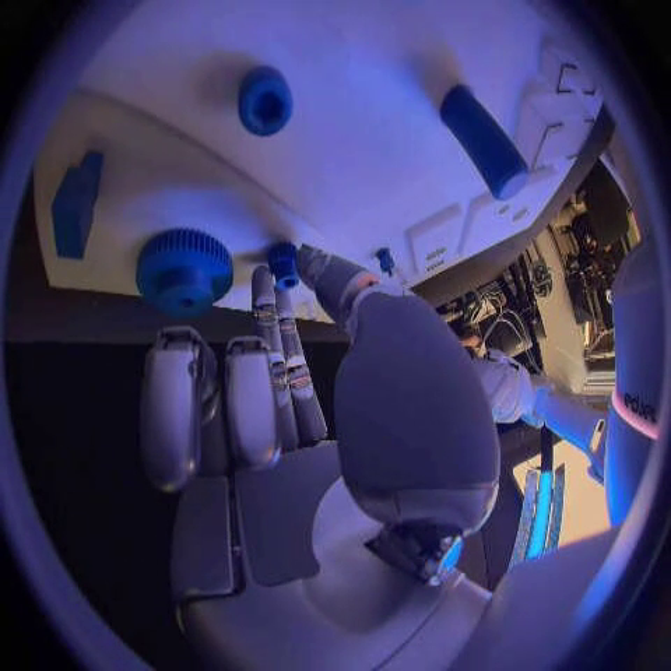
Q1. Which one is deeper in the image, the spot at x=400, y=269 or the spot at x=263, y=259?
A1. The spot at x=400, y=269.

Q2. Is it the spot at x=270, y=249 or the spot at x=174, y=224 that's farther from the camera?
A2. The spot at x=270, y=249.

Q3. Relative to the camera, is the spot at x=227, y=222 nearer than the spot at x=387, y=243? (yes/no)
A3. Yes.

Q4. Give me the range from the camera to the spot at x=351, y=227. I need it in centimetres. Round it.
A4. Roughly 13 cm.

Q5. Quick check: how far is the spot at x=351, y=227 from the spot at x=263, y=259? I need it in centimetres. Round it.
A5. Roughly 7 cm.

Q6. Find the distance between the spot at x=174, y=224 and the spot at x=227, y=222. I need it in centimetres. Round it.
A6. Roughly 3 cm.

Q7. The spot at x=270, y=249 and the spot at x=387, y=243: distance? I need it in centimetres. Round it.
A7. Roughly 10 cm.

